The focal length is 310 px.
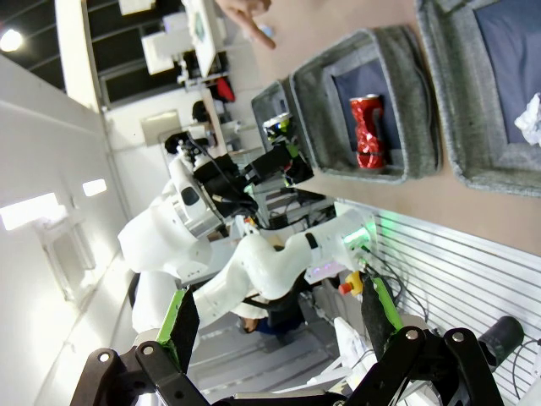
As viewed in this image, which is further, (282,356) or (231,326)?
(231,326)

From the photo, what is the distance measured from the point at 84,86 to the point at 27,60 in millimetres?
1445

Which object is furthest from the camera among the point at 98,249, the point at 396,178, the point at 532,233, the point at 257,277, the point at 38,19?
the point at 38,19

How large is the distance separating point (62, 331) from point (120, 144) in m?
4.335

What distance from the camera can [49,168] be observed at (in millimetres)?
2618

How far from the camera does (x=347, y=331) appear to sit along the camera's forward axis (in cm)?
107.5

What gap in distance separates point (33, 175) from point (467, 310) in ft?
10.355

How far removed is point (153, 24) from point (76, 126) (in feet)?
9.851

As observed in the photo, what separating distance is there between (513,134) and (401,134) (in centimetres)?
14.5

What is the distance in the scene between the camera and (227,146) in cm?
225.6

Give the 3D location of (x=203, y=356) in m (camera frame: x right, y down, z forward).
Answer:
(-1.063, 2.352, 4.533)

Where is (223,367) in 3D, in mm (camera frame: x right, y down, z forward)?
(-699, 2401, 4284)

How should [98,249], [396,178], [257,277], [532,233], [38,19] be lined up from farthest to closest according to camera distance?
[38,19] → [98,249] → [257,277] → [396,178] → [532,233]

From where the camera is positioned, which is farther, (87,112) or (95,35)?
(95,35)

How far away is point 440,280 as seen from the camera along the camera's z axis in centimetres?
66.7

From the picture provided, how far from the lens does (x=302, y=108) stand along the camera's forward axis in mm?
604

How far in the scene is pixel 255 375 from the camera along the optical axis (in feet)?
13.338

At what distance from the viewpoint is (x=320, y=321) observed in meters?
4.688

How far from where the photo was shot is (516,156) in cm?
25.7

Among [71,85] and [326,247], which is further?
[71,85]

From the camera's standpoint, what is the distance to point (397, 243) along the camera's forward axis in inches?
31.85

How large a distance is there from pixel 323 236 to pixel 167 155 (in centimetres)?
545.9

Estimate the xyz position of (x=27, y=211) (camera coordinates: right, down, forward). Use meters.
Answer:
(-1.993, 0.012, 1.991)
